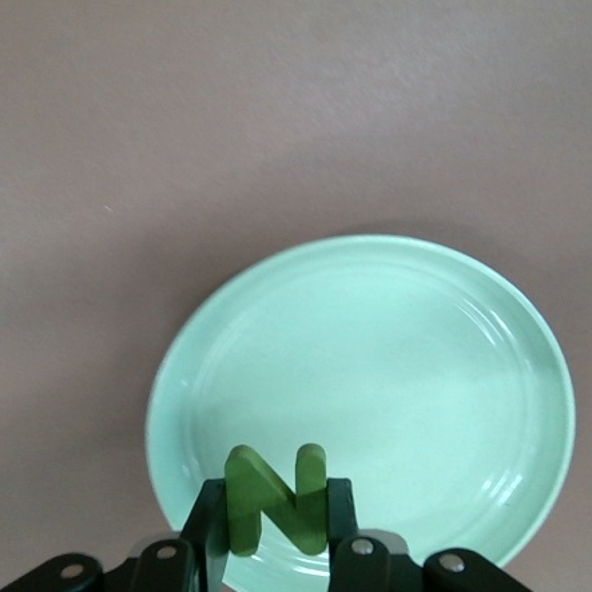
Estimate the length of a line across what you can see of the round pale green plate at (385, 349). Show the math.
True span ≈ 18.9 cm
Opposite edges: (163, 364), (573, 422)
Span in pixels = √((573 − 163)² + (422 − 364)²) = 414 px
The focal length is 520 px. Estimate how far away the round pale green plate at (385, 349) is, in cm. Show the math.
Distance from the camera = focal length × true span / span in pixels = 520 × 18.9 / 414 = 23.7 cm
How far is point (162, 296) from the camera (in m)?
0.242
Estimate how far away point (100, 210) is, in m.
0.231
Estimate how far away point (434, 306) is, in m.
0.243
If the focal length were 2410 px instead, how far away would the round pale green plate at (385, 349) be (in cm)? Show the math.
Distance from the camera = focal length × true span / span in pixels = 2410 × 18.9 / 414 = 110.0 cm
